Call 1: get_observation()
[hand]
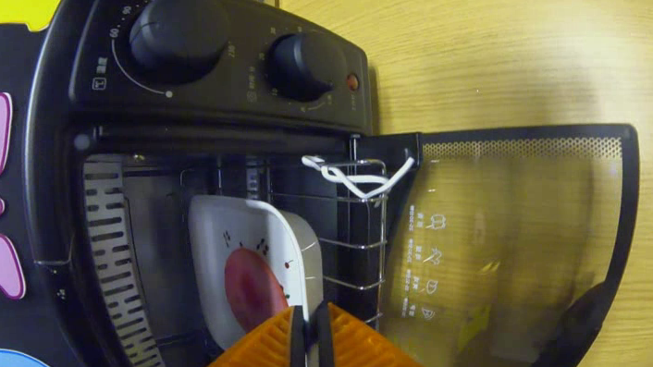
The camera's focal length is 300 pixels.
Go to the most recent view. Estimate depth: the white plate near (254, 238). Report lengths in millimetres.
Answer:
181
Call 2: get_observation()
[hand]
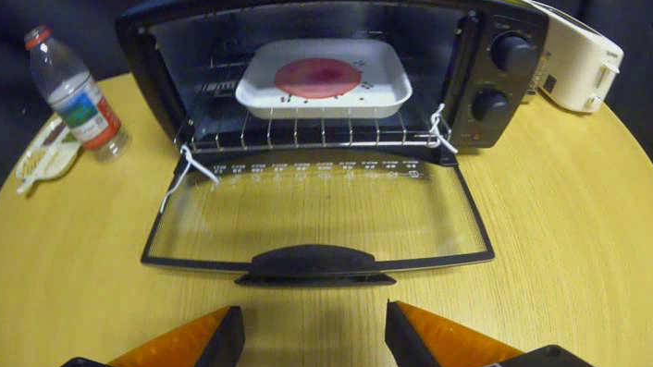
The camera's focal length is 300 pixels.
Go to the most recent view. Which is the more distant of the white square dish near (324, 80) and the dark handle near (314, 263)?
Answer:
white square dish
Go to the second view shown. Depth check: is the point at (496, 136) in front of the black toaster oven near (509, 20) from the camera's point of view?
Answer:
no
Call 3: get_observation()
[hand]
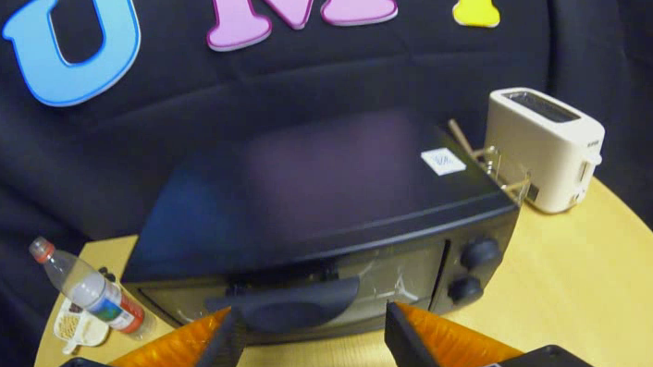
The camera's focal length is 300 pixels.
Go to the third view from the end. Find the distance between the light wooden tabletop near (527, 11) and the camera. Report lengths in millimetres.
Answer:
120
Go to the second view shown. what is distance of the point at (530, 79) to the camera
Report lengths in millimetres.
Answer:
206
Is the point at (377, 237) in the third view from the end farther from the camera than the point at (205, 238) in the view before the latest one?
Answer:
no
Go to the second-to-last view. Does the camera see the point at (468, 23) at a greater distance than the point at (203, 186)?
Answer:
no
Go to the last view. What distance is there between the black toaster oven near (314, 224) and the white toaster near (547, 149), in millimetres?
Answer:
379
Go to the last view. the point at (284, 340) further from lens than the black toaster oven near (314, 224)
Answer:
yes
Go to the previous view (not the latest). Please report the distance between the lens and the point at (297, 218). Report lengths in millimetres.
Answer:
256
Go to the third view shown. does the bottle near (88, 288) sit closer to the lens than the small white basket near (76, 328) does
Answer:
yes
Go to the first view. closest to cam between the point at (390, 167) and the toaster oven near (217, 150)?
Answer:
toaster oven near (217, 150)
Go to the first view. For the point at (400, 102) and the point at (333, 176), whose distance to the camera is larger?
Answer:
point at (400, 102)
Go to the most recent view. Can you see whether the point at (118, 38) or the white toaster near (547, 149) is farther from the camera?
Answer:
point at (118, 38)
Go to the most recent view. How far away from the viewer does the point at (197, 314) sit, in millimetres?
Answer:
219
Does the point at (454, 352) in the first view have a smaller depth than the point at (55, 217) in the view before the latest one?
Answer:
yes
